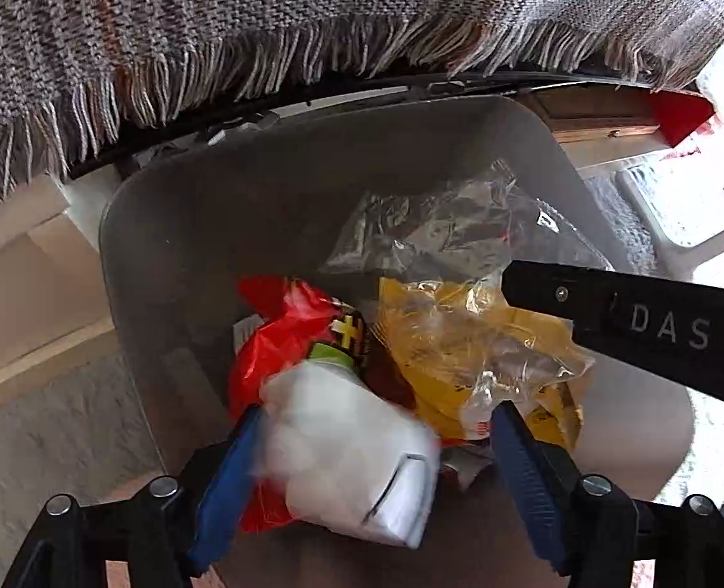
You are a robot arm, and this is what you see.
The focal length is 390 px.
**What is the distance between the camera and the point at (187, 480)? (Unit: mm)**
Somewhere near 73 mm.

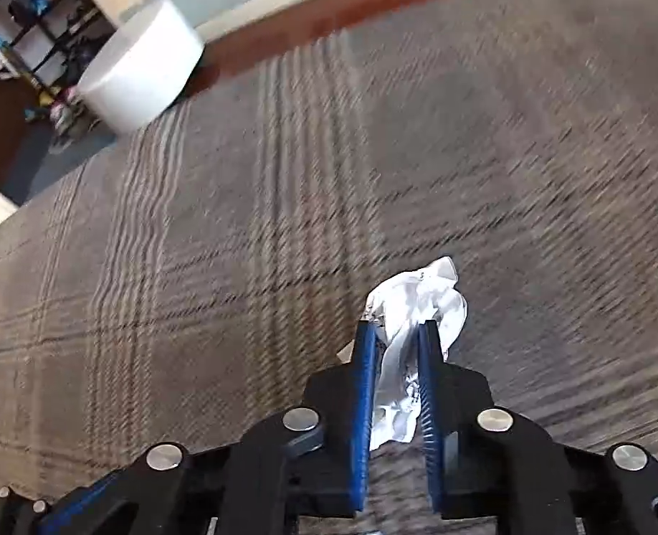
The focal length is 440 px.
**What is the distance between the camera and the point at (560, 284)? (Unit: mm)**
Somewhere near 134 mm.

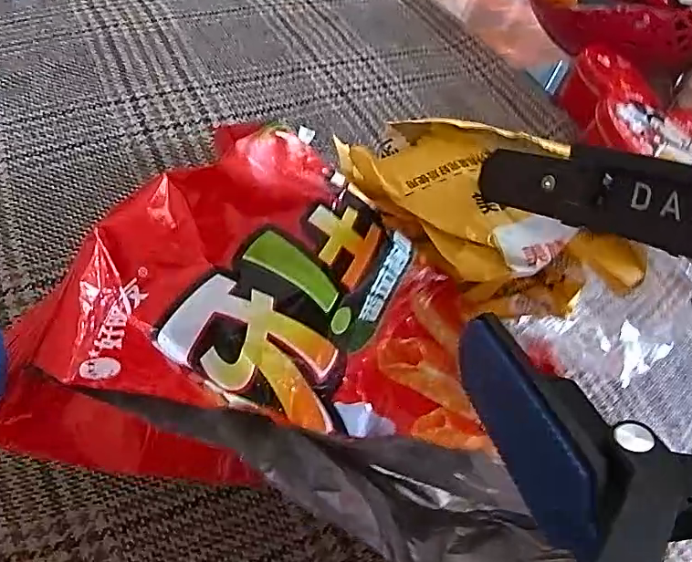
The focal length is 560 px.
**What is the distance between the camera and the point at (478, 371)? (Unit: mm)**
Somewhere near 111 mm.

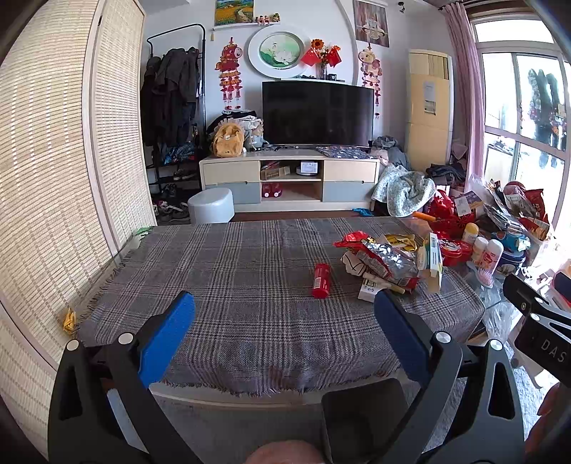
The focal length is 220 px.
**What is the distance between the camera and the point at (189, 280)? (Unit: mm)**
Somewhere near 490 mm.

